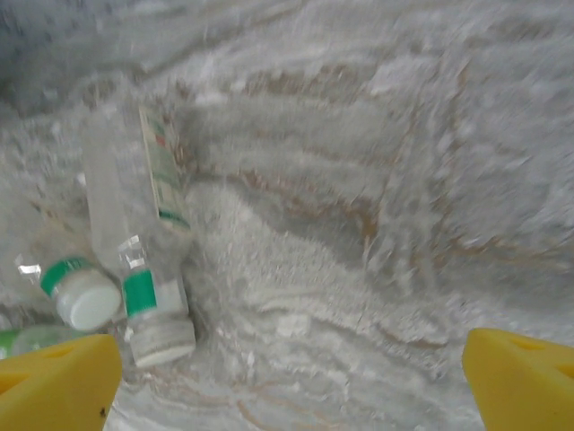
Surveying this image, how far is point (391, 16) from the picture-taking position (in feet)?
0.968

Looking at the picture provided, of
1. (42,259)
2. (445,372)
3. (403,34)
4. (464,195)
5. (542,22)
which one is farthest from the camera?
(42,259)

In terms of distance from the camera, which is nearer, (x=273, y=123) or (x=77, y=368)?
(x=77, y=368)

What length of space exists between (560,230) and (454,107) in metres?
0.105

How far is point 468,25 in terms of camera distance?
265 millimetres

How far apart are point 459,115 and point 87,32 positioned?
492 mm

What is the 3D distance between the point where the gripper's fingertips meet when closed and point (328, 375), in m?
0.139

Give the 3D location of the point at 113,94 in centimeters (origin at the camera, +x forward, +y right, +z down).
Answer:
(40.0, -20.1, -13.9)

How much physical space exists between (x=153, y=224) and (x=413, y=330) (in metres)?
0.179

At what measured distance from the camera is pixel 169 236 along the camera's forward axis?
248 mm

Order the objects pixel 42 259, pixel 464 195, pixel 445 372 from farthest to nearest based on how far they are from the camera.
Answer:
pixel 42 259 → pixel 464 195 → pixel 445 372

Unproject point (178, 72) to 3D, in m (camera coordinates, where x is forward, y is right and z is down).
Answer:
(0.371, -0.118, -0.153)

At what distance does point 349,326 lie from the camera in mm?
221

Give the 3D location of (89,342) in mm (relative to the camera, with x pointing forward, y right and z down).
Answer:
(84, -48, 31)

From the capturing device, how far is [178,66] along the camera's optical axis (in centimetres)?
37.5

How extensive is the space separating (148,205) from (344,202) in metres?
0.138

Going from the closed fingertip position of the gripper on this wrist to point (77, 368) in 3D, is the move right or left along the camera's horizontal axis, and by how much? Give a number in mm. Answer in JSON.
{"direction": "left", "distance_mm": 48}

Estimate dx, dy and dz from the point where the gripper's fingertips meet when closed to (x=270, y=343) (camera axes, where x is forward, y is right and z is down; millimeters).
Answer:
(142, -13, 50)

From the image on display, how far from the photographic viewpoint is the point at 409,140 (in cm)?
25.0

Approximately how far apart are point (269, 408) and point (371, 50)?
28.0cm

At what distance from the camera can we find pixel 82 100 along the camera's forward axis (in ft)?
1.376

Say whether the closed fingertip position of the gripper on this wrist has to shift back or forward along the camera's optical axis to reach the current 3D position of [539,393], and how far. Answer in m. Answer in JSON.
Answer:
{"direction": "back", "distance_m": 0.026}

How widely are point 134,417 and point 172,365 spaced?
0.045 m

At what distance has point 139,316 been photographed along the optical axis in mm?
225

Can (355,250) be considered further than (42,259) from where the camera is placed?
No

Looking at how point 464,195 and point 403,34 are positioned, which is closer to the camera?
point 464,195

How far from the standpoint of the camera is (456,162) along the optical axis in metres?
0.232
